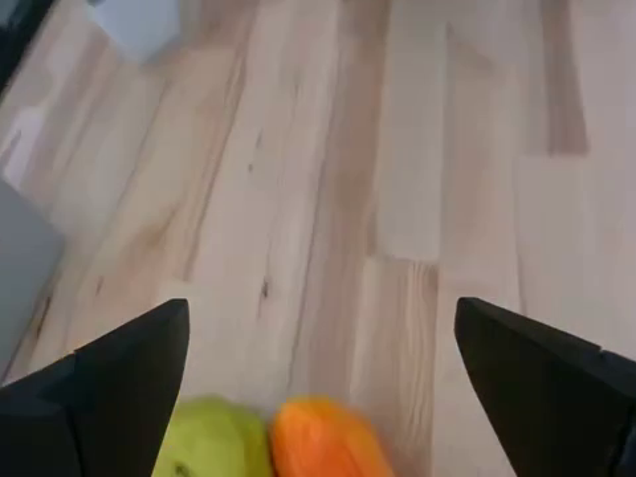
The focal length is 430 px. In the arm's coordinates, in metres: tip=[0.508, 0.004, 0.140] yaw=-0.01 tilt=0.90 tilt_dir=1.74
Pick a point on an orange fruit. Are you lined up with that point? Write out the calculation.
Orange fruit: pixel (325, 437)
Where the gripper would land if it went straight down: (367, 410)
Offset right in the picture ≈ -0.016 m
Offset up in the picture ≈ -0.018 m
Picture right, in the arm's axes = (cos(yaw), sin(yaw)) = (cos(-0.01), sin(-0.01)) = (1.000, -0.010)
Picture up, in the arm's axes = (-sin(yaw), cos(yaw)) = (0.010, 1.000)
Move = offset right × picture right + offset up × picture up = -0.016 × (1.000, -0.010) + (-0.018) × (0.010, 1.000) = (-0.016, -0.018) m
New position = tip + move = (0.508, 0.004) + (-0.016, -0.018) = (0.492, -0.014) m
Length of the move = √((-0.016)² + (-0.018)²) = 0.024 m
Lined up (within 0.02 m)? 0.024 ≥ 0.02, so no
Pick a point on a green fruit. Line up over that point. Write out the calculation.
Green fruit: pixel (210, 437)
Where the gripper would land if it went straight down: (367, 410)
Offset right in the picture ≈ -0.064 m
Offset up in the picture ≈ -0.019 m
Picture right, in the arm's axes = (cos(yaw), sin(yaw)) = (cos(-0.01), sin(-0.01)) = (1.000, -0.010)
Picture up, in the arm's axes = (-sin(yaw), cos(yaw)) = (0.010, 1.000)
Move = offset right × picture right + offset up × picture up = -0.064 × (1.000, -0.010) + (-0.019) × (0.010, 1.000) = (-0.064, -0.018) m
New position = tip + move = (0.508, 0.004) + (-0.064, -0.018) = (0.444, -0.014) m
Length of the move = √((-0.064)² + (-0.018)²) = 0.066 m
Already lined up (within 0.02 m)? 0.066 ≥ 0.02, so no
